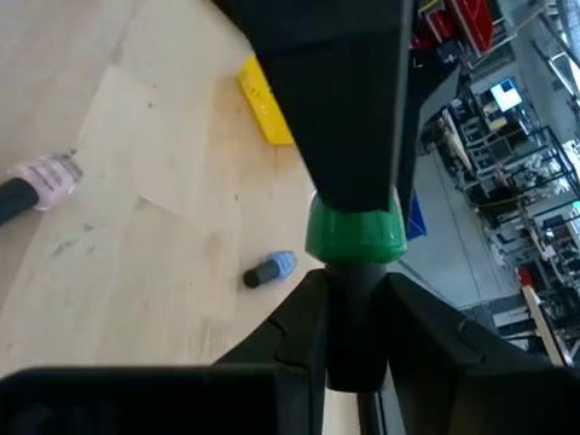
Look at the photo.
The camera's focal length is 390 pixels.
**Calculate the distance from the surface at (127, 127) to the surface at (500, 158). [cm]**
Roughly 543.5 cm in a straight line.

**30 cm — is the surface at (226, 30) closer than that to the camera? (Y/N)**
N.

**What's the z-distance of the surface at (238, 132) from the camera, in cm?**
I'd say 39.1 cm.

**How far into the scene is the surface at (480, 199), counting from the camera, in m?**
It's about 5.070 m away.

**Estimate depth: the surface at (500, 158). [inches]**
Depth: 191.6 in.

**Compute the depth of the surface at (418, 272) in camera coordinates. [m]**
3.186 m.

